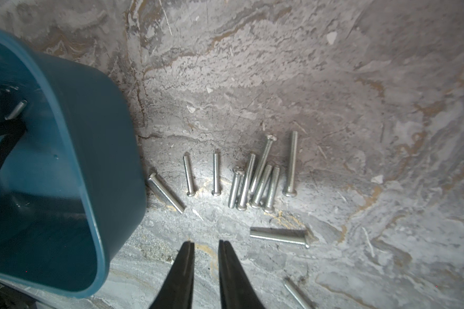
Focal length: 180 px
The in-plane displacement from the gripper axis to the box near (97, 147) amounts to 7 cm to the left and 4 cm up.
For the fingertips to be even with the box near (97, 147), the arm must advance 3 cm.
